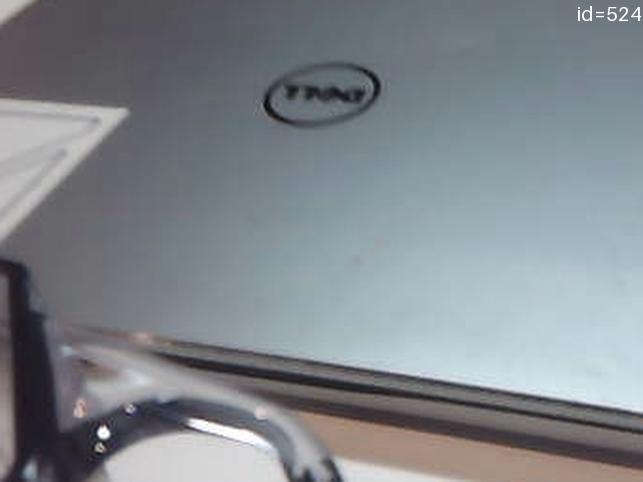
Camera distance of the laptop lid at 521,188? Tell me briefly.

Somewhere near 235 millimetres.

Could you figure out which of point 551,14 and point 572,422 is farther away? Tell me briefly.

I think point 551,14.

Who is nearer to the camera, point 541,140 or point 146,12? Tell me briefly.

That's point 541,140.

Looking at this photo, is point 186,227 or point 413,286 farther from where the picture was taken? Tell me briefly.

Point 186,227 is farther.

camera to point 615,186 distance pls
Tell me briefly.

Maybe 229 millimetres.

